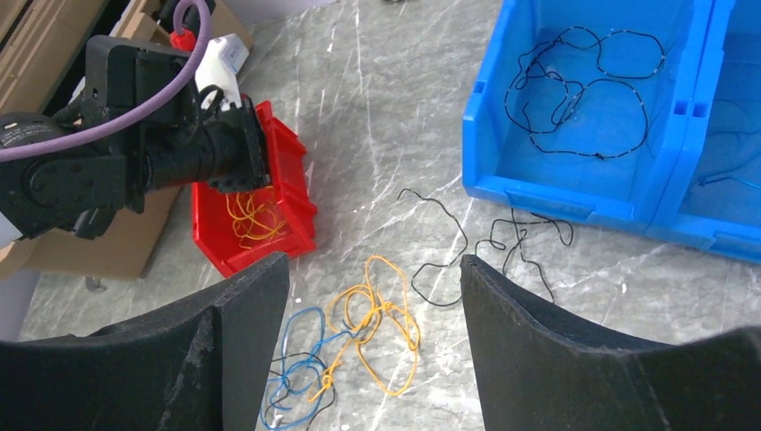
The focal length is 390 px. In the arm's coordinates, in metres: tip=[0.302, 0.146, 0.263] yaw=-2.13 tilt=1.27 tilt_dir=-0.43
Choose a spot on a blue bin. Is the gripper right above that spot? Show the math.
Blue bin: pixel (608, 206)
Going straight down, the gripper lands at: (484, 324)
Error right in the image: about 0.115 m
Error up in the image: about 0.082 m
Image right, in the arm's axes = (cos(yaw), sin(yaw)) = (cos(-2.13), sin(-2.13)) = (-0.531, -0.848)
Image up, in the arm's axes = (-sin(yaw), cos(yaw)) = (0.848, -0.531)
Move = error right * image right + error up * image up = 0.115 * (-0.531, -0.848) + 0.082 * (0.848, -0.531) = (0.008, -0.141) m
Target = tip + move = (0.302, 0.146) + (0.008, -0.141) = (0.310, 0.005) m
Length of the move = sqrt(0.008^2 + (-0.141)^2) = 0.141 m
Lined up (within 0.02 m)? 0.141 >= 0.02, so no
